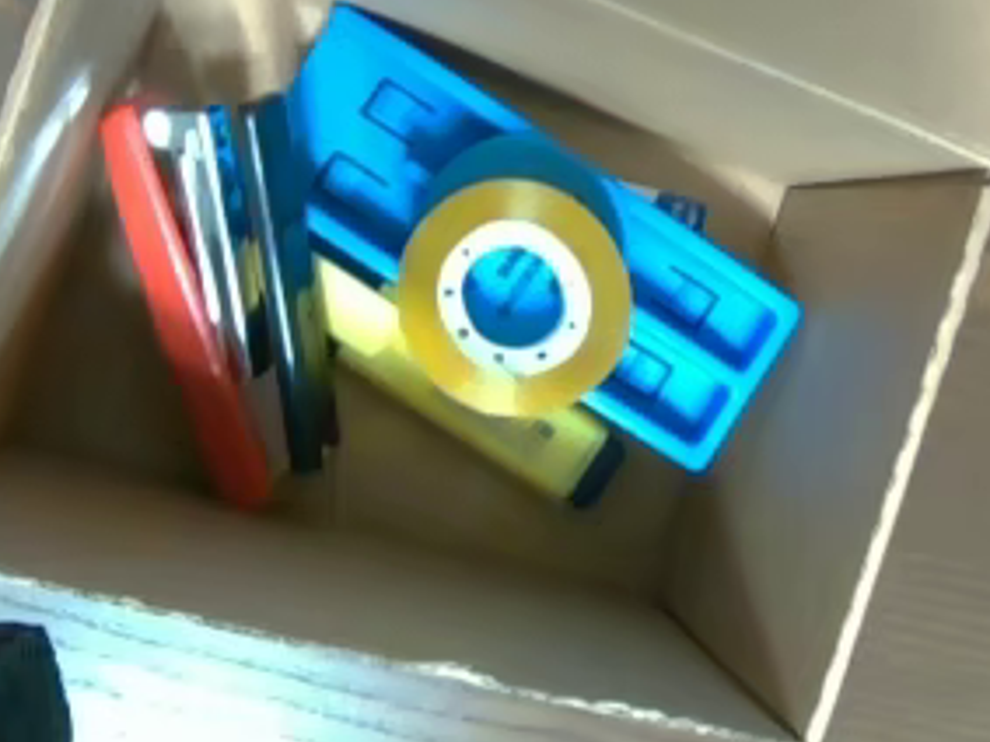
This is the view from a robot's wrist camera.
Distance of the yellow tape roll @ (x=508, y=215) from the lens, in centimeters? Roughly is fine. Just the number.
26
8 cm wide hole, the yellow tape roll @ (x=508, y=215) pass or not
Yes
